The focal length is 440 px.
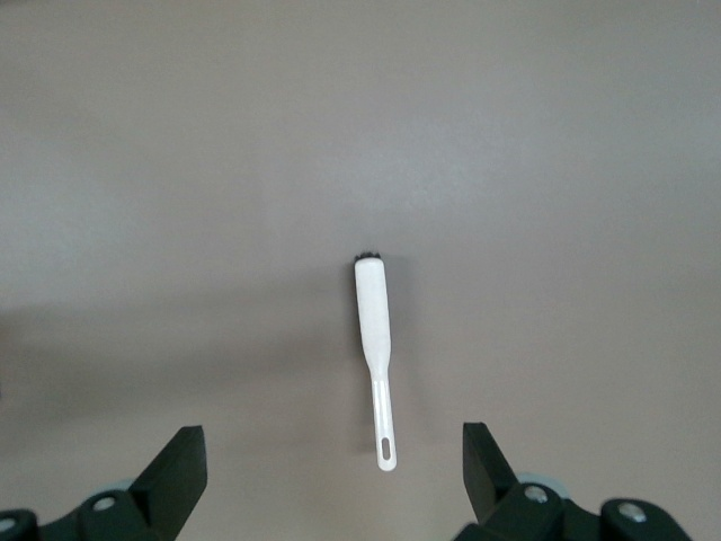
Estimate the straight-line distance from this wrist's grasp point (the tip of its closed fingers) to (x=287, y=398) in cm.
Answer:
49.4

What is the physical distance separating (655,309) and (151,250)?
2.375 ft

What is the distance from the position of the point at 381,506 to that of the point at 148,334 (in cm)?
42.8

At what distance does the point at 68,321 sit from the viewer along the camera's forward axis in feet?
2.01

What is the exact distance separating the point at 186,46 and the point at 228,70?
0.204 ft

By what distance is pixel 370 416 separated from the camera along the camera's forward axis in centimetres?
63.8

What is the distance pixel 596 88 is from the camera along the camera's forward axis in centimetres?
59.0

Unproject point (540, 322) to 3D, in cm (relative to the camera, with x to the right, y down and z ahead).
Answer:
(25.5, 7.3, 62.6)

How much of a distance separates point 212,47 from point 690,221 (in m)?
0.70

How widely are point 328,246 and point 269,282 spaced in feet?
0.32

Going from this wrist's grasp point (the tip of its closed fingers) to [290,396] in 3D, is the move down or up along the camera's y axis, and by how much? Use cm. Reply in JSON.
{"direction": "down", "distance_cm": 12.0}

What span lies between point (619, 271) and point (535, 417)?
245 mm

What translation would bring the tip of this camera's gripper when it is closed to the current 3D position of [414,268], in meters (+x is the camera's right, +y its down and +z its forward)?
(0.082, -0.065, 0.451)

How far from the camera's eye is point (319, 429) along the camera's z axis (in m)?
0.64

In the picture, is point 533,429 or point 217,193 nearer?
point 217,193

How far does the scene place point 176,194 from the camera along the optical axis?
596mm

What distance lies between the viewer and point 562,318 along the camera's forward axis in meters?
0.63

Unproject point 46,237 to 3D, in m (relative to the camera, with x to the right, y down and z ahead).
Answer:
(-0.439, -0.049, 0.599)

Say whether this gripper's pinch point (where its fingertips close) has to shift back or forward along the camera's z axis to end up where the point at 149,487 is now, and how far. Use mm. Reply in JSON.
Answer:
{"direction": "back", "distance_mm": 50}

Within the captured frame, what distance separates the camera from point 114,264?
606 millimetres

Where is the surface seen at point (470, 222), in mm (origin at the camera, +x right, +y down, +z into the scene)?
(149, -69, 608)

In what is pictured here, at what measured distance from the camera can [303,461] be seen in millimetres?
644

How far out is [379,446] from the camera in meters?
0.56

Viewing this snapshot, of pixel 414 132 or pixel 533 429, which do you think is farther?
pixel 533 429
